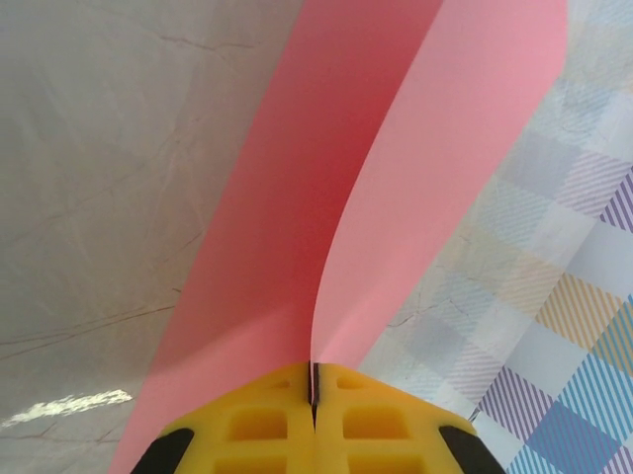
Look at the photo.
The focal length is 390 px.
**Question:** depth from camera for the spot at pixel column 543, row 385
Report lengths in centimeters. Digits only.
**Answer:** 57.1

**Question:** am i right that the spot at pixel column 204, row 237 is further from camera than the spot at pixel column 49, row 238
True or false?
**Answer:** true

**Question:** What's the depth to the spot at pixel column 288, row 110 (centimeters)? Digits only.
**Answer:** 8.0

